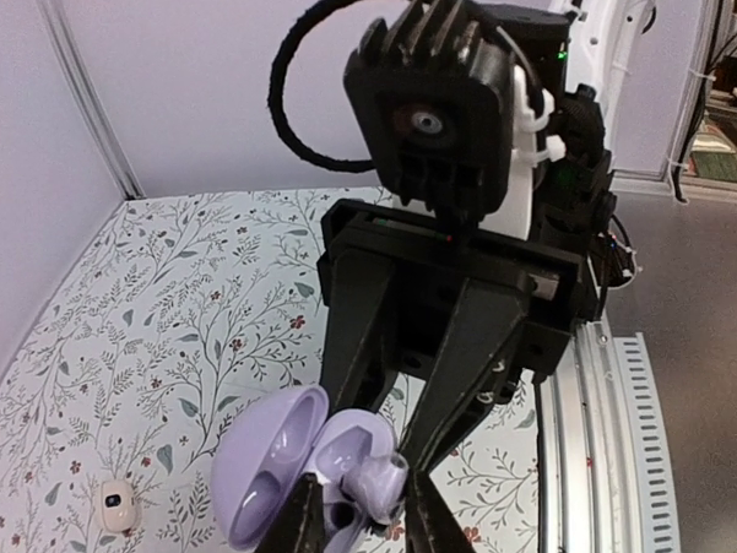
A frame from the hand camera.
Query: What's the z-distance of the small white rounded case @ (x=118, y=505) from the camera? In metres, please. Leave out the unit.
Result: 0.304
Query: Length of the straight line joining the small white rounded case @ (x=118, y=505) and the metal rail @ (x=612, y=454)? In metres, please. Leave out the unit.
Result: 0.459
Query: How far is the metal rail @ (x=612, y=454) from me, looking through this camera? In metres, please. Leave out the unit.
Result: 0.312
